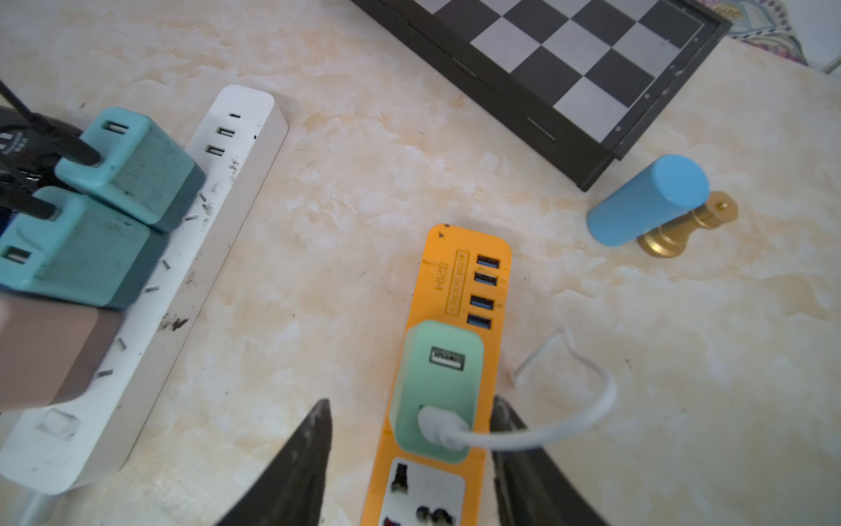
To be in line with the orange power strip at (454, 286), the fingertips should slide 2.2 cm to the right.
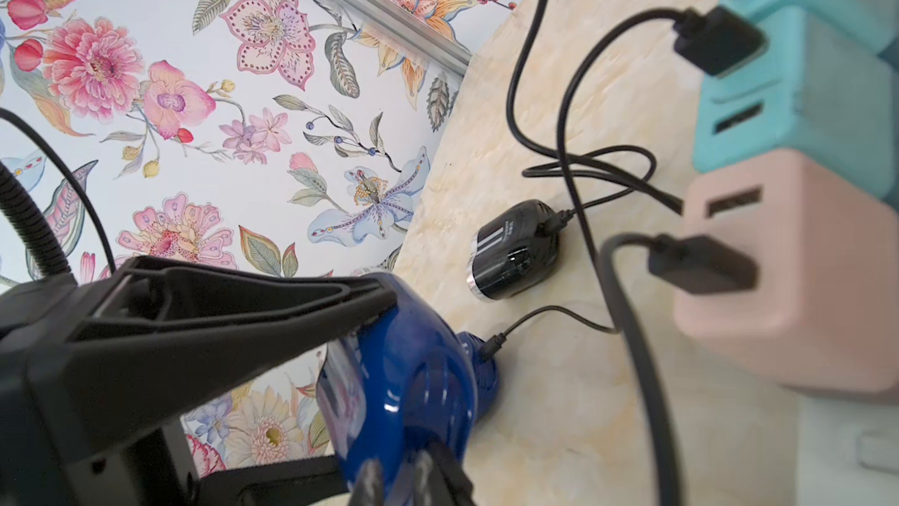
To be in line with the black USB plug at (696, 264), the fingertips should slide 6.0 cm to the right.
